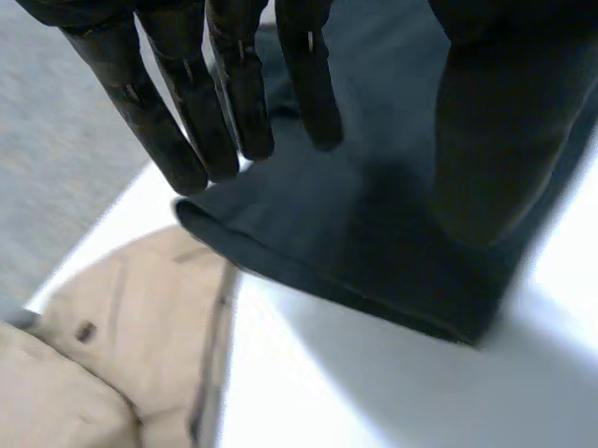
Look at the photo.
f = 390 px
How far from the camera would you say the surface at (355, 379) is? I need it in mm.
About 186 mm.
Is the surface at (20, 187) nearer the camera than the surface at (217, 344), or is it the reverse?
The surface at (217, 344).
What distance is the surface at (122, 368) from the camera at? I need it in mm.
About 269 mm.
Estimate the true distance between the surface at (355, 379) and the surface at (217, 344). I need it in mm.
About 100 mm.
